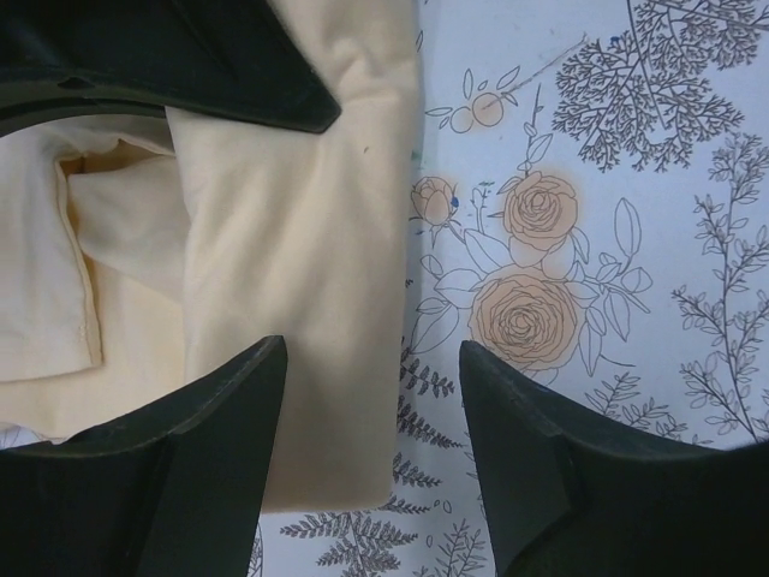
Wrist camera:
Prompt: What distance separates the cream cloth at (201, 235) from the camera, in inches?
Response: roughly 6.3 inches

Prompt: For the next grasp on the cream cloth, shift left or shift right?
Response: left

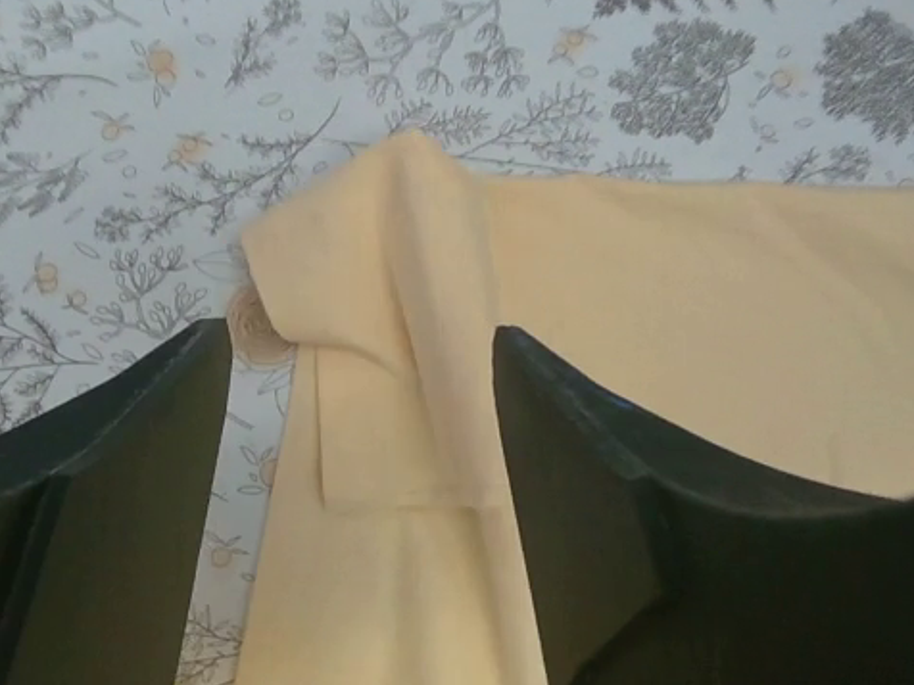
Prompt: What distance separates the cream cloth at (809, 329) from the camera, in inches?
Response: roughly 12.7 inches

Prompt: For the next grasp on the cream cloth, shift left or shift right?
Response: right

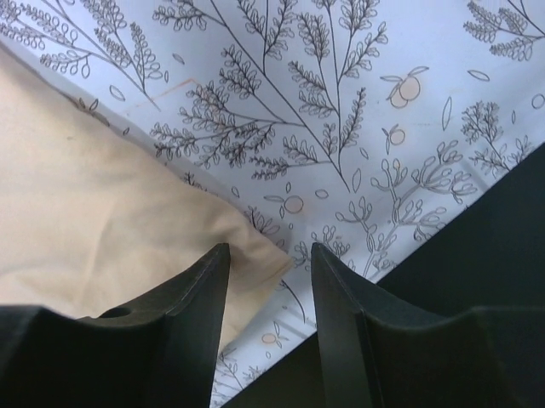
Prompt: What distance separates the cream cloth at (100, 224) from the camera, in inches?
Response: roughly 5.9 inches

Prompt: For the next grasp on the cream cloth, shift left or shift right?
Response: left

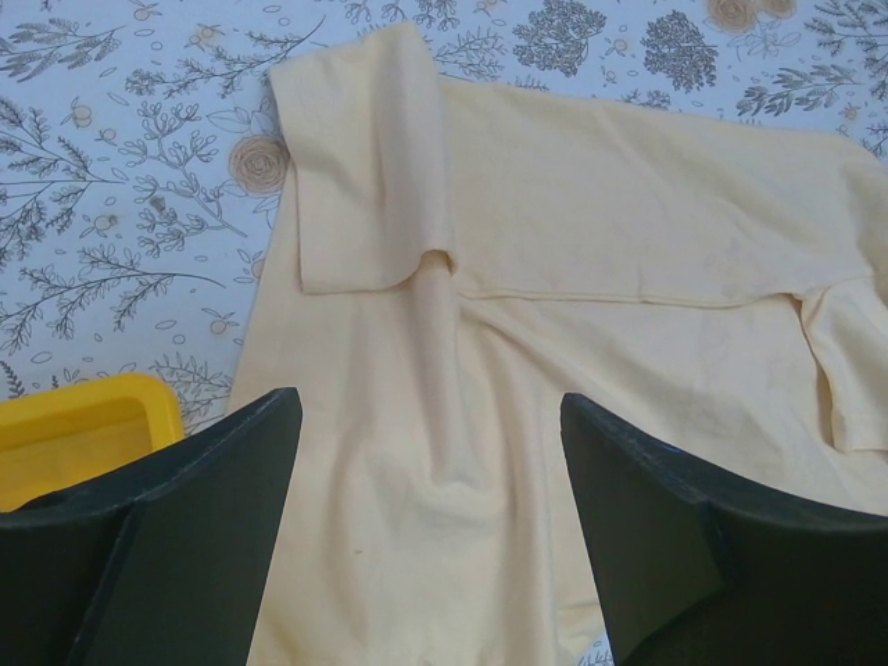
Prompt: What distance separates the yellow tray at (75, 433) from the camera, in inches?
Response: roughly 11.3 inches

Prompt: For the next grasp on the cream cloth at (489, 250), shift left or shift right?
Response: right

